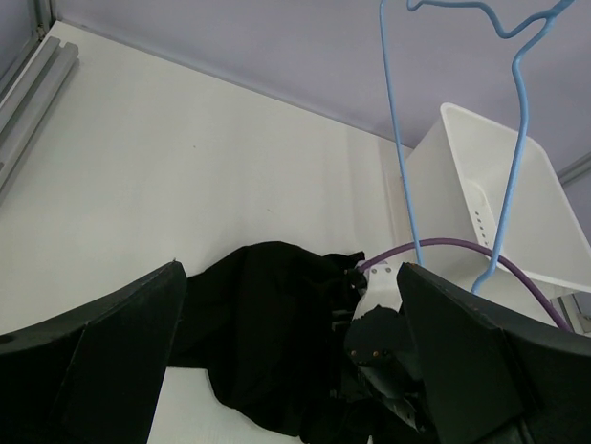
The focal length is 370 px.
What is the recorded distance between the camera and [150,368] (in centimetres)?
11.5

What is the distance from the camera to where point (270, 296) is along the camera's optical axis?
18.65 inches

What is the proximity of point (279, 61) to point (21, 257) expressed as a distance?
53.2 cm

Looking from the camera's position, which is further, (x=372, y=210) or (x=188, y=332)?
(x=372, y=210)

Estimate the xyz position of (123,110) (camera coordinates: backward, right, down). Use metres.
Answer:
(-0.596, -0.275, -0.178)

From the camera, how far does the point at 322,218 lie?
2.126 feet

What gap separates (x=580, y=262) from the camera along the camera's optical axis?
635mm

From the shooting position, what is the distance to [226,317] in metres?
0.441

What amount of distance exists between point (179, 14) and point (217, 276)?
1.532 feet

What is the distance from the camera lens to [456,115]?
0.702 metres

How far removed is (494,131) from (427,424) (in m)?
0.622

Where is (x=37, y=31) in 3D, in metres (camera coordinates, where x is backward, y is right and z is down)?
(-0.627, -0.434, -0.321)

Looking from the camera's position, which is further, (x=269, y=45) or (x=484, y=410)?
(x=269, y=45)

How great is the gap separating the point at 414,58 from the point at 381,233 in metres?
0.335

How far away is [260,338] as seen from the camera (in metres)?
0.435

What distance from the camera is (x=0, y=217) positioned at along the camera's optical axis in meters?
0.445

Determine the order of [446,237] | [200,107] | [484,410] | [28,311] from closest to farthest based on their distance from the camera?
[484,410]
[28,311]
[446,237]
[200,107]

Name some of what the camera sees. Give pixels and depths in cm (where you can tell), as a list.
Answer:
- hanger (397, 136)
- basket (526, 212): 75.4 cm
